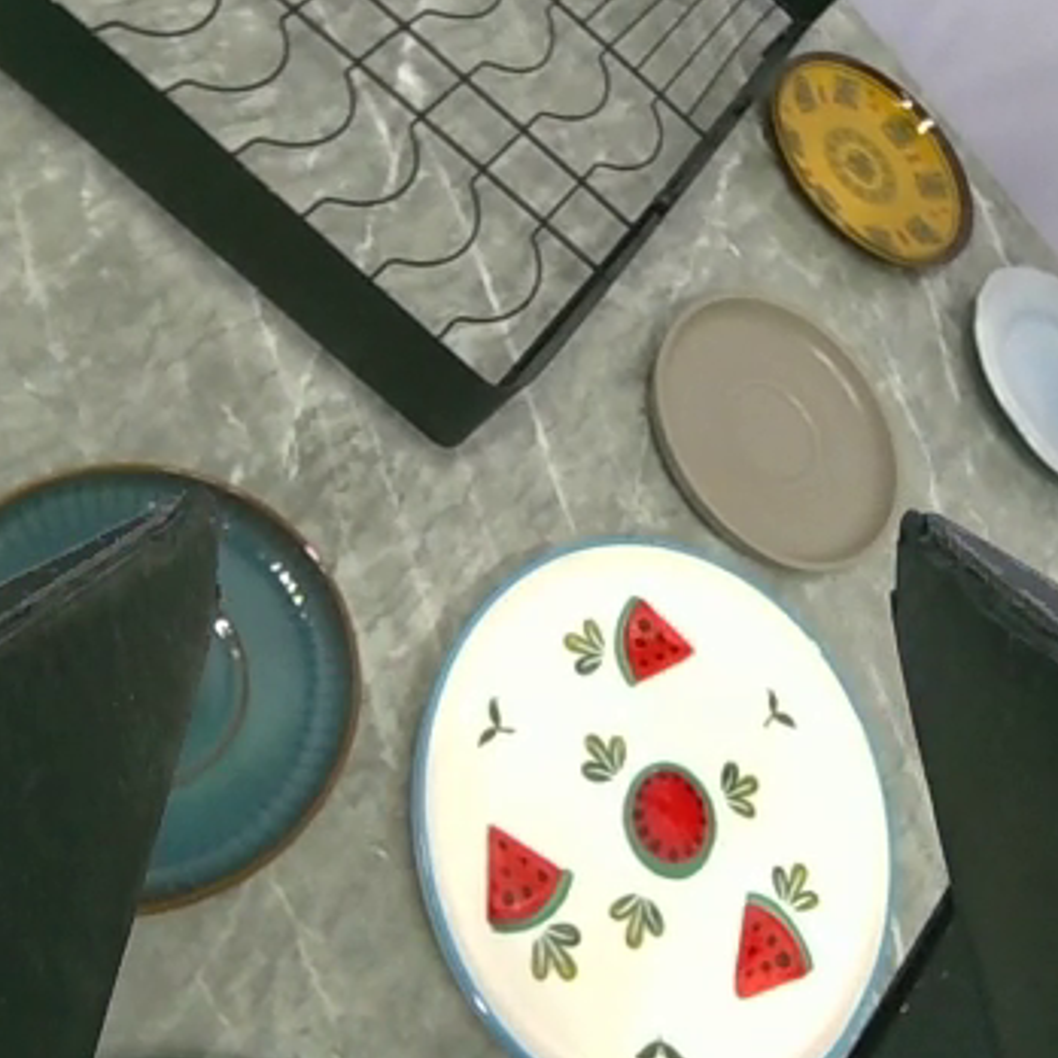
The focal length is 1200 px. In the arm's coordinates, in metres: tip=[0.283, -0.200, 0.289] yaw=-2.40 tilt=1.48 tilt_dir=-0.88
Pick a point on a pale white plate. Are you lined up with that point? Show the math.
Pale white plate: pixel (615, 998)
Spot straight below the gripper: (129, 891)
Offset right in the image ≈ 0.164 m
Offset up in the image ≈ -0.018 m
Image right, in the arm's axes = (cos(yaw), sin(yaw)) = (cos(-2.40), sin(-2.40)) = (-0.737, -0.675)
Image up, in the arm's axes = (-sin(yaw), cos(yaw)) = (0.675, -0.737)
Move = offset right × image right + offset up × image up = 0.164 × (-0.737, -0.675) + (-0.018) × (0.675, -0.737) = (-0.133, -0.097) m
Target = tip + move = (0.283, -0.200) + (-0.133, -0.097) = (0.150, -0.297) m
Length of the move = √((-0.133)² + (-0.097)²) = 0.165 m
Lined up (within 0.02 m)? 0.165 ≥ 0.02, so no
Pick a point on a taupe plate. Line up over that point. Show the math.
Taupe plate: pixel (770, 427)
Spot straight below the gripper: (129, 891)
Offset right in the image ≈ 0.246 m
Offset up in the image ≈ 0.238 m
Image right, in the arm's axes = (cos(yaw), sin(yaw)) = (cos(-2.40), sin(-2.40)) = (-0.737, -0.675)
Image up, in the arm's axes = (-sin(yaw), cos(yaw)) = (0.675, -0.737)
Move = offset right × image right + offset up × image up = 0.246 × (-0.737, -0.675) + 0.238 × (0.675, -0.737) = (-0.021, -0.341) m
Target = tip + move = (0.283, -0.200) + (-0.021, -0.341) = (0.262, -0.541) m
Length of the move = √((-0.021)² + (-0.341)²) = 0.342 m
Already lined up (within 0.02 m)? 0.342 ≥ 0.02, so no
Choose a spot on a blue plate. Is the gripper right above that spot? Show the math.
Blue plate: pixel (272, 731)
Spot straight below the gripper: (129, 891)
Offset right in the image ≈ 0.033 m
Offset up in the image ≈ 0.052 m
Image right, in the arm's axes = (cos(yaw), sin(yaw)) = (cos(-2.40), sin(-2.40)) = (-0.737, -0.675)
Image up, in the arm's axes = (-sin(yaw), cos(yaw)) = (0.675, -0.737)
Move = offset right × image right + offset up × image up = 0.033 × (-0.737, -0.675) + 0.052 × (0.675, -0.737) = (0.011, -0.061) m
Target = tip + move = (0.283, -0.200) + (0.011, -0.061) = (0.294, -0.261) m
Length of the move = √(0.011² + (-0.061)²) = 0.062 m
Lined up (within 0.02 m)? 0.062 ≥ 0.02, so no
